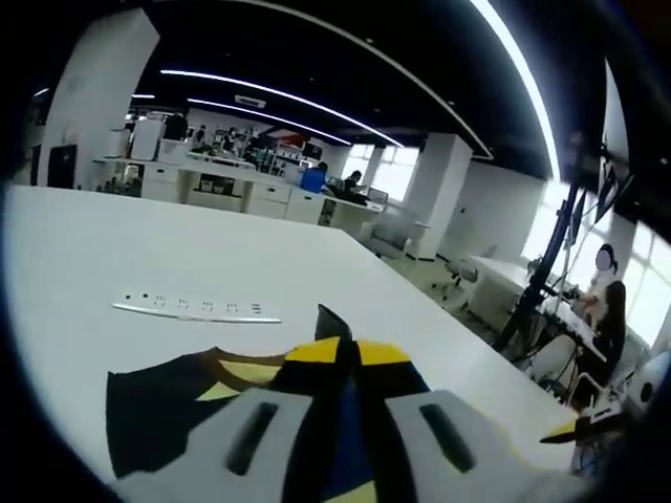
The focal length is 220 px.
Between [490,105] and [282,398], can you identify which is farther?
[490,105]

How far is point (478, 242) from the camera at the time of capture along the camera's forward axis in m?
3.939

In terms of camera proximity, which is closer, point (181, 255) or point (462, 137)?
point (181, 255)

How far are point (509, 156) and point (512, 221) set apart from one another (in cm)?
129.1

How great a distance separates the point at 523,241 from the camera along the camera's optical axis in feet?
10.498

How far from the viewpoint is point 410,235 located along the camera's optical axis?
8.604ft

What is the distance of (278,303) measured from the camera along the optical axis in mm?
374

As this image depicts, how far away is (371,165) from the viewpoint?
5.674 meters

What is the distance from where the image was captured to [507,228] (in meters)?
3.463

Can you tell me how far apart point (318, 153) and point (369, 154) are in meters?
1.389

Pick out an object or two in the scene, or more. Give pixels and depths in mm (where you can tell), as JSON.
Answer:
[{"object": "sleeve", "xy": [168, 403]}, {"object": "white strip", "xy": [194, 311], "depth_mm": 268}]

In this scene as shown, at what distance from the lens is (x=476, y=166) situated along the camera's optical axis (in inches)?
158.43

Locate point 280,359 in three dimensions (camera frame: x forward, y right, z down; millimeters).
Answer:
(255, -85, 147)

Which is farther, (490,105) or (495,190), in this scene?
(495,190)

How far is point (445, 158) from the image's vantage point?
3.584 meters

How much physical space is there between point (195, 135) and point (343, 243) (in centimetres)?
600.9

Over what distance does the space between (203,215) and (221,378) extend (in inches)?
24.54

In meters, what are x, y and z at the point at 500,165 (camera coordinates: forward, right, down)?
(3.596, 3.274, -1.753)
